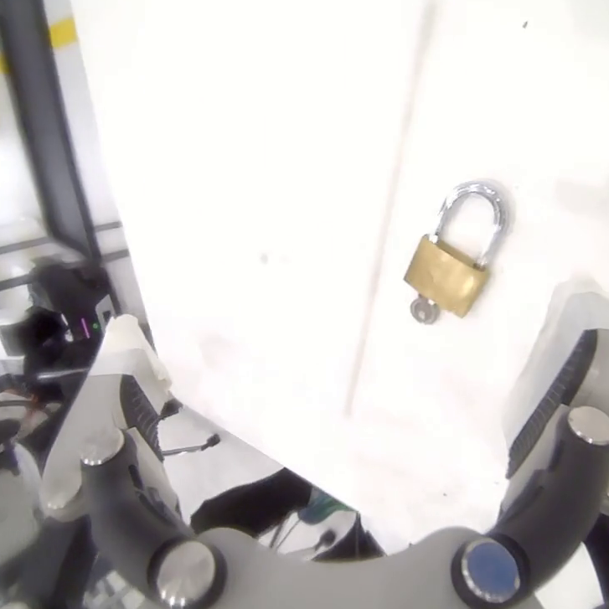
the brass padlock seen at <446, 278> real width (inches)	1.6
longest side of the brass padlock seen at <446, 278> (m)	0.097
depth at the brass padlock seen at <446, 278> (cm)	24.0
